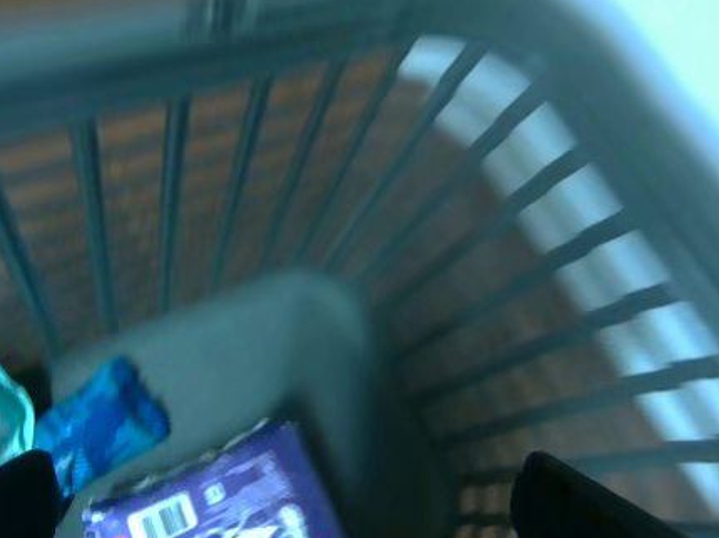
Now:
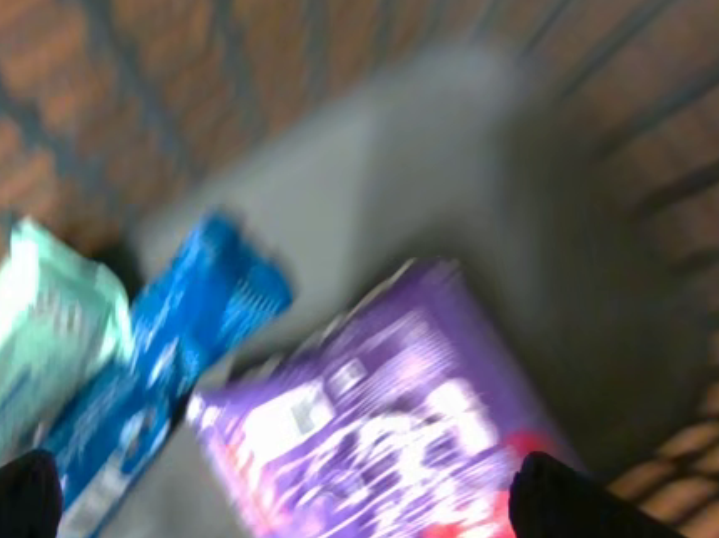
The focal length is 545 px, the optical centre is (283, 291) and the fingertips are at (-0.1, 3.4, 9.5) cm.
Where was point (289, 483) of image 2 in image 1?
out of view
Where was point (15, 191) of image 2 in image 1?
out of view
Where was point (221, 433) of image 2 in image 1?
[104, 531]
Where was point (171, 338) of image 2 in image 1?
[67, 451]
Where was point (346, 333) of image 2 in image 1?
[217, 463]
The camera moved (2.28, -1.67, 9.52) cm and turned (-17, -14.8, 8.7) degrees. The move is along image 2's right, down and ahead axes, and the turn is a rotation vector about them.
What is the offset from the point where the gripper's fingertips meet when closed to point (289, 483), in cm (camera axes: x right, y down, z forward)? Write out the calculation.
Match in image 1: out of view, so can't triangulate
Estimated depth ≈ 21.5 cm
Right of the camera = (x - centre x) * depth / focal length = (289 - 283) * 21.5 / 545 = 0.2 cm
Down from the camera = (y - centre y) * depth / focal length = (483 - 291) * 21.5 / 545 = 7.6 cm
From the fingertips = (right, down, depth) - fingertips = (0.2, 7.6, 21.5) - (-0.1, 3.4, 9.5) = (0.3, 4.2, 12.0) cm
If I closed now, would that point be between the fingertips? no
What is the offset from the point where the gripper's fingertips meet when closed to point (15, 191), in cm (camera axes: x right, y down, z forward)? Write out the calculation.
Match in image 1: out of view, so can't triangulate
Estimated depth ≈ 19.4 cm
Right of the camera = (x - centre x) * depth / focal length = (15 - 283) * 19.4 / 545 = -9.5 cm
Down from the camera = (y - centre y) * depth / focal length = (191 - 291) * 19.4 / 545 = -3.6 cm
From the fingertips = (right, down, depth) - fingertips = (-9.5, -3.6, 19.4) - (-0.1, 3.4, 9.5) = (-9.4, -7.0, 9.9) cm
If I closed now, would that point be between the fingertips? no
